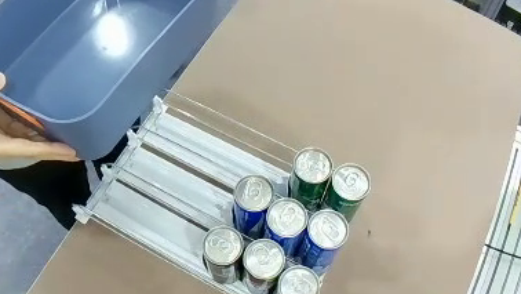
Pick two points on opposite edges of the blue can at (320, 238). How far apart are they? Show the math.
True size ≈ 4.5 cm
Edge pixels: (307, 230), (338, 249)
Apparent size = √((338 − 307)² + (249 − 230)²) = 36 px
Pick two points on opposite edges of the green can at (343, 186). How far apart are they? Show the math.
True size ≈ 5.0 cm
Edge pixels: (331, 178), (363, 199)
Apparent size = √((363 − 331)² + (199 − 178)²) = 38 px
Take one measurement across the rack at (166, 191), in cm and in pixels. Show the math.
True size ≈ 25.8 cm
Edge pixels: (185, 271), (264, 135)
Apparent size = √((264 − 185)² + (271 − 135)²) = 157 px
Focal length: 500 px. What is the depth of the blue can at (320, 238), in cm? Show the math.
Depth = focal length × true size / apparent size = 500 × 4.5 / 36 = 62.5 cm
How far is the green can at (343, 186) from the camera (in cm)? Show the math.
Depth = focal length × true size / apparent size = 500 × 5.0 / 38 = 65.8 cm
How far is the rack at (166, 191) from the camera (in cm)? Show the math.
Depth = focal length × true size / apparent size = 500 × 25.8 / 157 = 82.2 cm
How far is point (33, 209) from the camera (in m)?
1.763
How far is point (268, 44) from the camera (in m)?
0.890
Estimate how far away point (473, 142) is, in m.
0.789
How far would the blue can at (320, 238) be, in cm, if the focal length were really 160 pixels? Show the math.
Depth = focal length × true size / apparent size = 160 × 4.5 / 36 = 20.0 cm
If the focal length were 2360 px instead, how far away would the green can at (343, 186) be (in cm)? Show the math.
Depth = focal length × true size / apparent size = 2360 × 5.0 / 38 = 310.5 cm
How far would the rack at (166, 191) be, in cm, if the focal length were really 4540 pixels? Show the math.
Depth = focal length × true size / apparent size = 4540 × 25.8 / 157 = 746.1 cm
